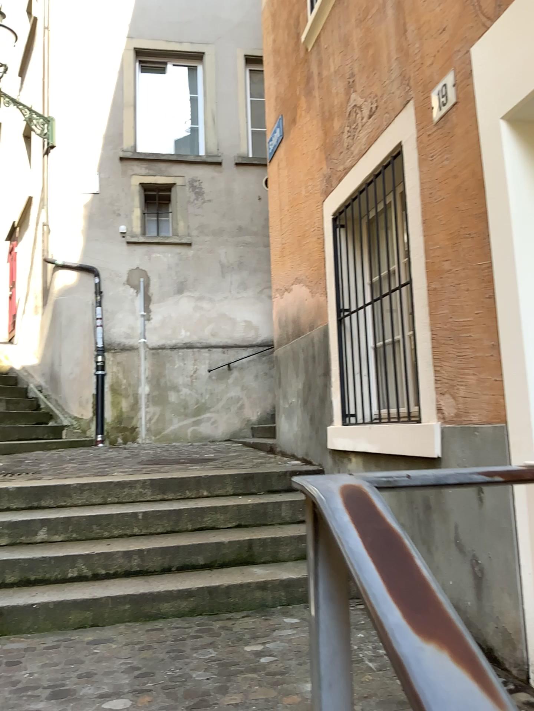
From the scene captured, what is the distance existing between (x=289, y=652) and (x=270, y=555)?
0.97 metres

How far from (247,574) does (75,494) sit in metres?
1.34

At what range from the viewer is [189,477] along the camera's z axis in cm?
400

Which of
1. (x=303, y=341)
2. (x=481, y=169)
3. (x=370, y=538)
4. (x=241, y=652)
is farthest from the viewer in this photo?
(x=303, y=341)

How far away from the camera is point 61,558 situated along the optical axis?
323cm

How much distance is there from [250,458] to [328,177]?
206 cm

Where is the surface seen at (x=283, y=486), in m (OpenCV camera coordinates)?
(0.11, 0.92, 4.12)

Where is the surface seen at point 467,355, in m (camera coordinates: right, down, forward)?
(0.82, 0.01, 2.44)

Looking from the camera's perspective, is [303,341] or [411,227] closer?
[411,227]

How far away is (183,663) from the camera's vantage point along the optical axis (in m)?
2.40

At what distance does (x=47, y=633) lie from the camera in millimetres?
2758

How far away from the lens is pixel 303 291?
4.72 metres

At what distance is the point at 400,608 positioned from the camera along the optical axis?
39cm

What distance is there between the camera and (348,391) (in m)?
3.89

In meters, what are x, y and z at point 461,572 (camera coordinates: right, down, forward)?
(0.81, 0.92, 2.50)

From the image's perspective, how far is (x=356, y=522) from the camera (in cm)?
46

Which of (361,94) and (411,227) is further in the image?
(361,94)

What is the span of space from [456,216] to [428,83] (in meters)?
0.72

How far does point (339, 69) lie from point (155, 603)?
3.39 m

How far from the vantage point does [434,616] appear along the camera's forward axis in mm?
378

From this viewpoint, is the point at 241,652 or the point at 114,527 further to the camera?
the point at 114,527

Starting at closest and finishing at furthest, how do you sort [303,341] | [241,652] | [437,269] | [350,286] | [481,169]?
[481,169] < [241,652] < [437,269] < [350,286] < [303,341]

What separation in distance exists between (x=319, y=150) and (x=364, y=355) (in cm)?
148
